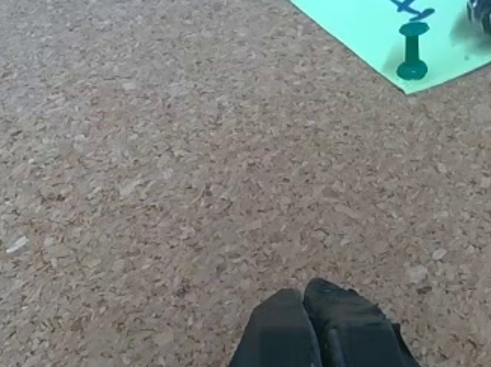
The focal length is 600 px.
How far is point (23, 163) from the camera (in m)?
0.131
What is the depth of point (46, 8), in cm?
17.1
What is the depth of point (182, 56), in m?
0.155
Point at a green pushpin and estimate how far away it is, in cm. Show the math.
Pixel: (411, 68)
Edges: (412, 79), (414, 22)
Apparent span = √((414 - 412)² + (79 - 22)²) = 57 px
Real span ≈ 1.4 cm
Depth = focal length × real span / apparent span = 600 × 1.4 / 57 = 14.7 cm
